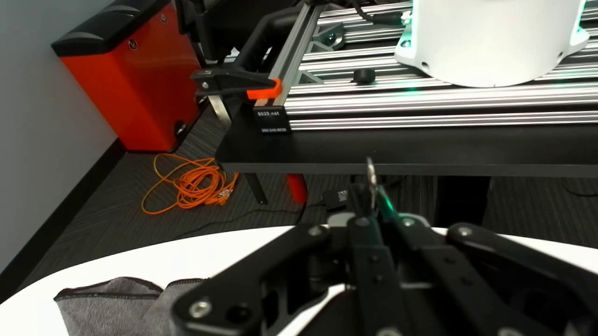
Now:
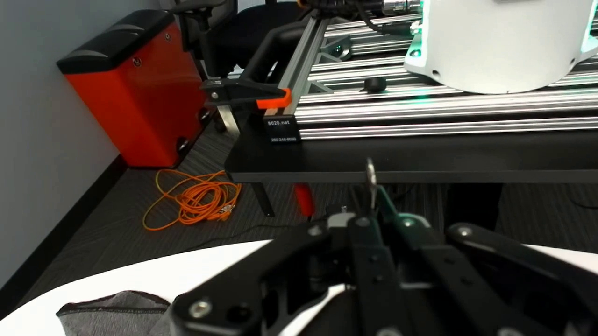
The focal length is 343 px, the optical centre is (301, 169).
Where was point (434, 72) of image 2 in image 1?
[423, 63]
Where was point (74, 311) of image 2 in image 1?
[70, 296]
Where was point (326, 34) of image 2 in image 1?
[319, 22]
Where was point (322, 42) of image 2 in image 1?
[315, 30]
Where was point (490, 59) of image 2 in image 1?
[478, 53]
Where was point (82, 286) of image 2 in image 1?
[80, 271]
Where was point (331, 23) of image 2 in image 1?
[324, 9]
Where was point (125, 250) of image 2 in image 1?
[124, 233]
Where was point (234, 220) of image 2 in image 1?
[232, 205]
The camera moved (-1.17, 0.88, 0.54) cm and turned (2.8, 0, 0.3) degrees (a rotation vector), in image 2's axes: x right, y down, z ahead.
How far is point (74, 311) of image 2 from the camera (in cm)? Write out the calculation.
Match in image 1: (70, 296)
Lens distortion: small
Corrected for the turn = (70, 296) rotated by (-2.8, 0, -0.3) degrees = (66, 317)
Shift in x = 66 - 74 = -8 px, too small to triangulate
Depth ≈ 37.2 cm
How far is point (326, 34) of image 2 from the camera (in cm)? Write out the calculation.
Match in image 1: (319, 22)
Lens distortion: small
Corrected for the turn = (319, 22) rotated by (-2.8, 0, -0.3) degrees = (318, 41)
Shift in x = 318 - 326 = -8 px, too small to triangulate
Depth ≈ 53.5 cm
